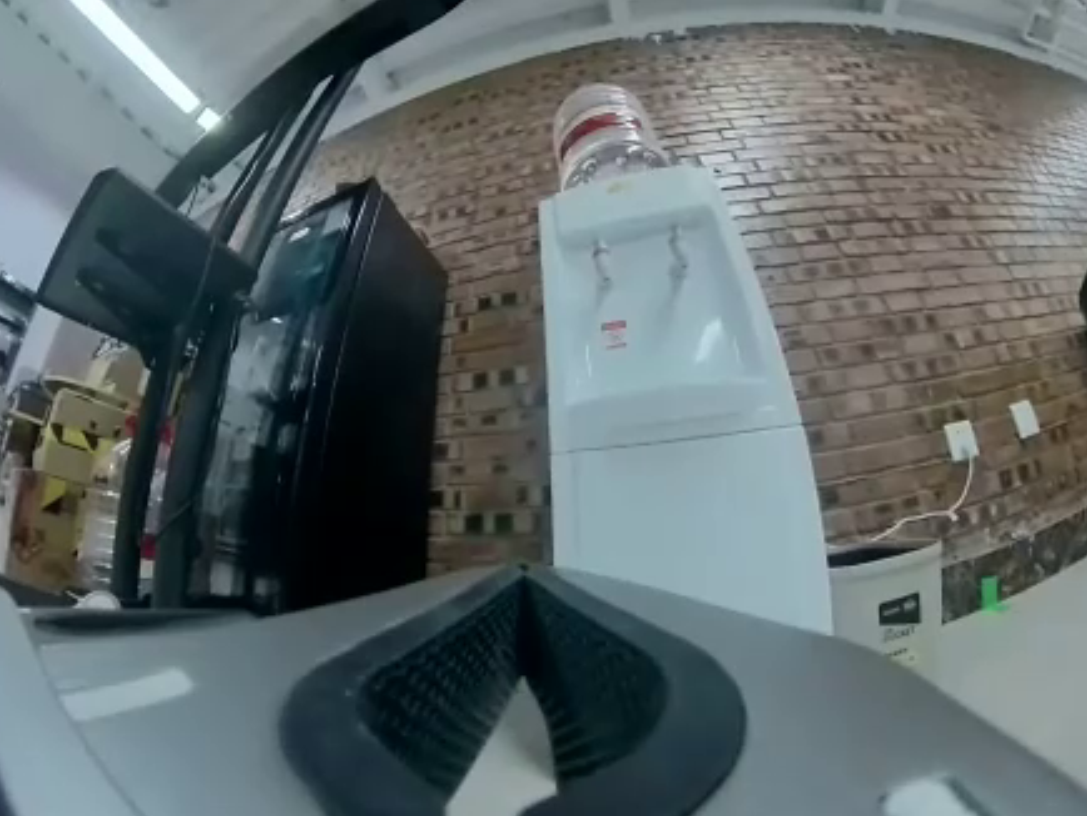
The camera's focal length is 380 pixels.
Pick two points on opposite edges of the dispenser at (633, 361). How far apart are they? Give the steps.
Actual span: about 29.1 cm
Endpoints: (547, 364), (783, 356)
Span in the image = sqrt((783 - 547)^2 + (364 - 356)^2) = 236 px
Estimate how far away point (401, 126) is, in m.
1.60
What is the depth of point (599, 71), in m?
1.34
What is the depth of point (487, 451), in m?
0.89
